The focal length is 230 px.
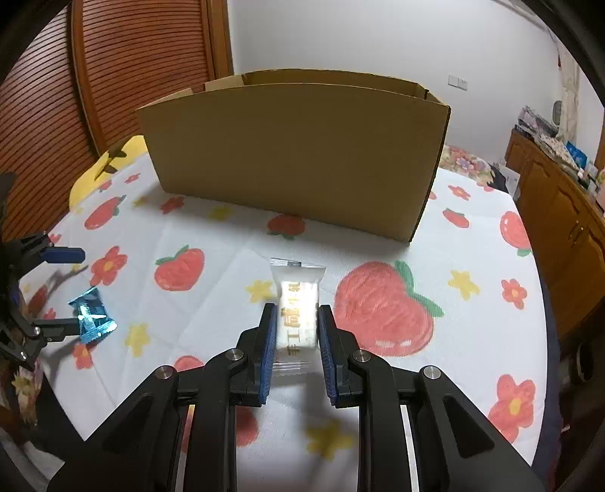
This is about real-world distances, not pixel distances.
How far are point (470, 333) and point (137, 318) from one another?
10.20 inches

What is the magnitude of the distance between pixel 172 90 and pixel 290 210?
3.306 feet

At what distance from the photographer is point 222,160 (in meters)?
0.206

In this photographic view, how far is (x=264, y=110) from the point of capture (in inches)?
6.04

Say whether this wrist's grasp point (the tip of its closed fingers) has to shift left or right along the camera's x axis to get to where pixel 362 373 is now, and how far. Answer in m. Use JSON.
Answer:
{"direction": "right", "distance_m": 0.022}

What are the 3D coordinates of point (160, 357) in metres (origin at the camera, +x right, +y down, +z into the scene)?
(-0.095, 0.074, 0.130)

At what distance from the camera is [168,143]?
0.213m

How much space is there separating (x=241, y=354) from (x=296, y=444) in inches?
2.86

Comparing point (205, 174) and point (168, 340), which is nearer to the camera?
point (168, 340)

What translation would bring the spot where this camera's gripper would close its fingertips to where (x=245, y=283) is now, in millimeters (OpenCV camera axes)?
(-40, -12, 45)

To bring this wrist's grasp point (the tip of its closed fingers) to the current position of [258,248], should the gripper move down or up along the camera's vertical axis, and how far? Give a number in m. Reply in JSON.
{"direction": "up", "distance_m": 0.039}

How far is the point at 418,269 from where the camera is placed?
6.88 inches

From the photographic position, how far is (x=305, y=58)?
143.7 centimetres

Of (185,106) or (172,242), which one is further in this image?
(172,242)

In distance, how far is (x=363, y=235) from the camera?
20.4 centimetres

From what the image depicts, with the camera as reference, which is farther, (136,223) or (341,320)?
(136,223)

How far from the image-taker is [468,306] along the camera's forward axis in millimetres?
145

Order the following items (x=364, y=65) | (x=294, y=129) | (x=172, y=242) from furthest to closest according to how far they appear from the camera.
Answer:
1. (x=364, y=65)
2. (x=172, y=242)
3. (x=294, y=129)

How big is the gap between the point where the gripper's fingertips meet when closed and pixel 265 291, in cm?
4.7

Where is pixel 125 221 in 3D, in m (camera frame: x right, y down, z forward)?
(-0.221, -0.038, 0.241)

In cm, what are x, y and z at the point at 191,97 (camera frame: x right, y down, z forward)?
(-9.4, -13.8, 16.0)

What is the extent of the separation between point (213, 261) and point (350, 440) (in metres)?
0.170

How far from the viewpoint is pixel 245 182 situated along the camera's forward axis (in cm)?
21.8

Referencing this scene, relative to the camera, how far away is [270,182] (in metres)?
0.207

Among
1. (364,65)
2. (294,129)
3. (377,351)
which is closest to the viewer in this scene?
(377,351)

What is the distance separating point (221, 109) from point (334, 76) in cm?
23.6

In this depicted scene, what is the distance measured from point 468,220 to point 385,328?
180 millimetres
